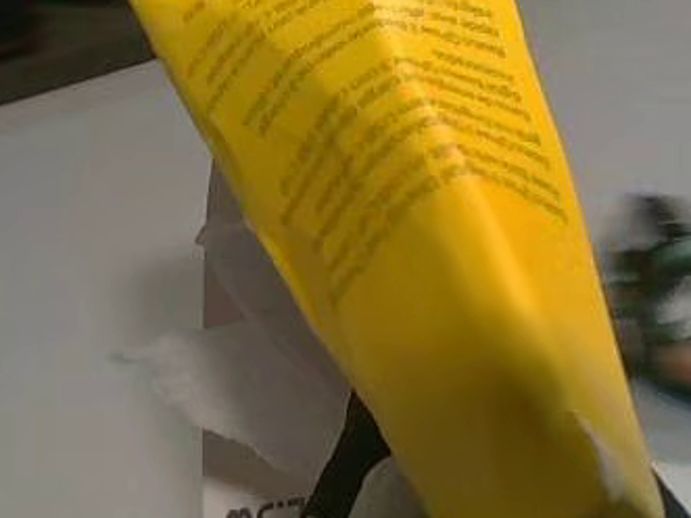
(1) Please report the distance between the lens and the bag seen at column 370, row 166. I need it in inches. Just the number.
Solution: 2.8
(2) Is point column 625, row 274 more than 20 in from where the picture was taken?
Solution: No.
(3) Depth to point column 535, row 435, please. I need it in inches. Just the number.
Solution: 2.3
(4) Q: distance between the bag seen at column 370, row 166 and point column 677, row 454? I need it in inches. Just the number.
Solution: 8.6
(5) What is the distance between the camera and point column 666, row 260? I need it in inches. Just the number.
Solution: 11.1
